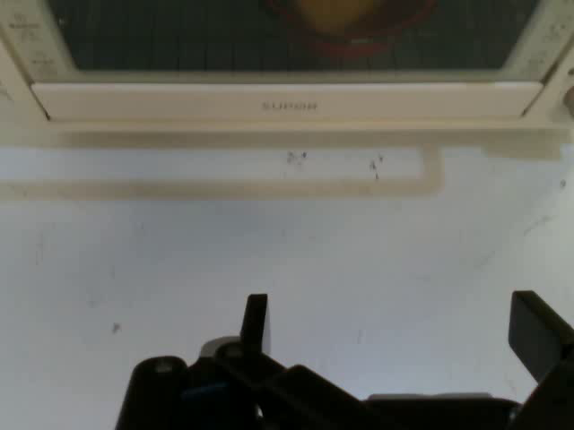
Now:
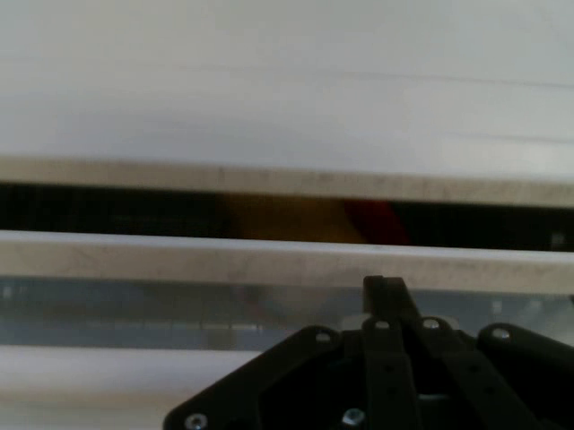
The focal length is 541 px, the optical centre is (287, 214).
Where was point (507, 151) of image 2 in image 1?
out of view
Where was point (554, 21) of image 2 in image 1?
out of view
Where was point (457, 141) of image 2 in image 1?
out of view
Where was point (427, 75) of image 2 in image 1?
out of view
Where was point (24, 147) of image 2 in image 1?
out of view
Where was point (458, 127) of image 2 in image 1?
out of view
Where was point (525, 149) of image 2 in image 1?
out of view
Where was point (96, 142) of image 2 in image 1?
out of view
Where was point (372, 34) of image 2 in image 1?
out of view
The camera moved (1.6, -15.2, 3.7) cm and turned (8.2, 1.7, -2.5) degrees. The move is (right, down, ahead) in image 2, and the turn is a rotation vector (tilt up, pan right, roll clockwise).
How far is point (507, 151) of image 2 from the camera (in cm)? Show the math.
In image 1: out of view, so can't triangulate
Depth ~ 21.6 cm
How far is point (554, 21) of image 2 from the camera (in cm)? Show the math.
In image 1: out of view, so can't triangulate
Depth ~ 26.9 cm
